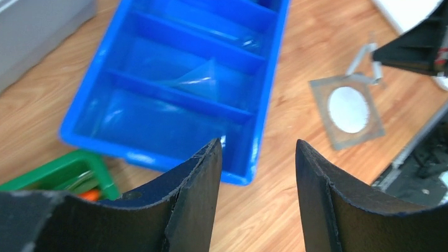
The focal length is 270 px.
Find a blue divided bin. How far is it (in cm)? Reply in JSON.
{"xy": [154, 154], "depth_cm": 27.4}
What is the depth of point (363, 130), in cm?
47.8
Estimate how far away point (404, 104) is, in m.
0.529
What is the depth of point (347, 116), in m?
0.472
